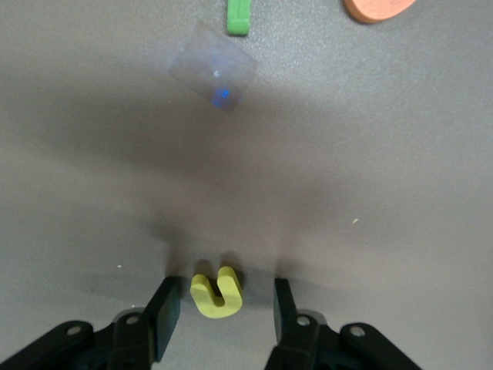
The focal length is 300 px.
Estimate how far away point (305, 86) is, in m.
0.123
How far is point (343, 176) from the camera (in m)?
0.137
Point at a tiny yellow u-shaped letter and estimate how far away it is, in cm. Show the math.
Location: (212, 306)
Opposite edges: (194, 300), (241, 287)
Apparent size = √((241 - 194)² + (300 - 287)²) = 49 px
Real size ≈ 2.4 cm
Distance = focal length × real size / apparent size = 300 × 2.4 / 49 = 14.7 cm
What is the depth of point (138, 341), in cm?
10.3
